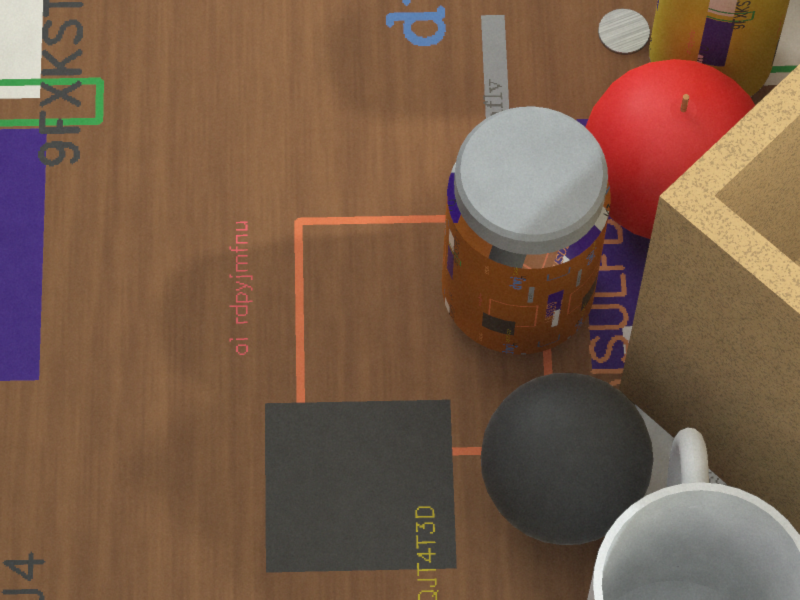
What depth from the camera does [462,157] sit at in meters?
1.050

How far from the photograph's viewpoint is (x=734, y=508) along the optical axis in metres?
1.007

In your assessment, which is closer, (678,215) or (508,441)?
(678,215)

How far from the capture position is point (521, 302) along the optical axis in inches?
42.48

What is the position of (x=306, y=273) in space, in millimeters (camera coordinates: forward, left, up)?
(1145, 39, 11)

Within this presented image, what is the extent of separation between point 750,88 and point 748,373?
193mm

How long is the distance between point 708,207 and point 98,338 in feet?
0.939

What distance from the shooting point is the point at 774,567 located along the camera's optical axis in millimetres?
1023

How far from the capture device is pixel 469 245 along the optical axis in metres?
1.057

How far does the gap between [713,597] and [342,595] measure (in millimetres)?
145

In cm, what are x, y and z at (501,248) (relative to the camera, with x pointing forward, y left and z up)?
(104.7, -3.8, 1.9)

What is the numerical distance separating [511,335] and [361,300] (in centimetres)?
7.0

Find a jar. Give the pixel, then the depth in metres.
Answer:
[524, 230], 1.037 metres

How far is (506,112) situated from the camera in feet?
3.472

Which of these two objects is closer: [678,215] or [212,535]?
[678,215]

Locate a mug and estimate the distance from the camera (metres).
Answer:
[698, 541], 1.044 metres

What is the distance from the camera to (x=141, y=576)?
1087 millimetres

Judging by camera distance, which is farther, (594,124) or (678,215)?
(594,124)

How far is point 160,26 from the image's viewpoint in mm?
1194
